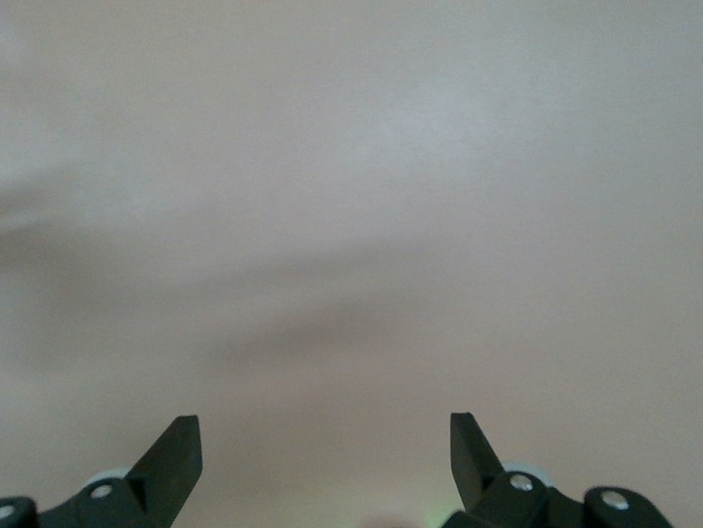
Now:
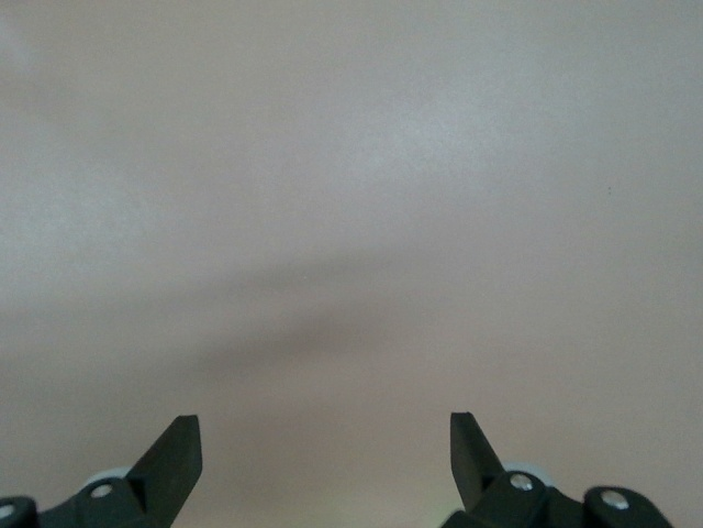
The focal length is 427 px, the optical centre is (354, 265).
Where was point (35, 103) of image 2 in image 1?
[22, 96]
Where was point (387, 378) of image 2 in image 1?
[377, 369]
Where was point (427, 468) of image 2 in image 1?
[419, 457]
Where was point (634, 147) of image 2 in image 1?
[624, 134]
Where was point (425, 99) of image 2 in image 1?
[412, 87]
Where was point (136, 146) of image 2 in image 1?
[124, 138]
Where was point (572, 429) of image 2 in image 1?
[563, 419]
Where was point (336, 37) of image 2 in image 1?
[322, 26]
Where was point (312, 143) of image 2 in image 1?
[299, 133]
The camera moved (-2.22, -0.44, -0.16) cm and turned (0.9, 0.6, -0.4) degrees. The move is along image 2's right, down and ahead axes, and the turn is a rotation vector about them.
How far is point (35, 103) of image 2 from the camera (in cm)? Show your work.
Same point in image 1: (22, 96)
Lens distortion: small
Corrected for the turn = (22, 96) rotated by (-0.9, -0.6, 0.4) degrees = (18, 100)
Parallax in x = 18 - 35 = -17 px
Pixels from centre = 18 - 354 = -336 px
Depth = (focal length × move right - pixels from centre × move ahead) / parallax = (427 × (-2.22) - (-336) × (-0.16)) / (-17) = (-947.94 - 53.76) / (-17) = -1001.7 / (-17) = 58.9 cm
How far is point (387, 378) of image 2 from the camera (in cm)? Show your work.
Same point in image 1: (377, 369)
Lens distortion: small
Corrected for the turn = (377, 369) rotated by (-0.9, -0.6, 0.4) degrees = (372, 376)
Parallax in x = 372 - 387 = -15 px
Pixels from centre = 372 - 354 = 18 px
Depth = (focal length × move right - pixels from centre × move ahead) / parallax = (427 × (-2.22) - 18 × (-0.16)) / (-15) = (-947.94 - (-2.88)) / (-15) = -945.06 / (-15) = 63.0 cm
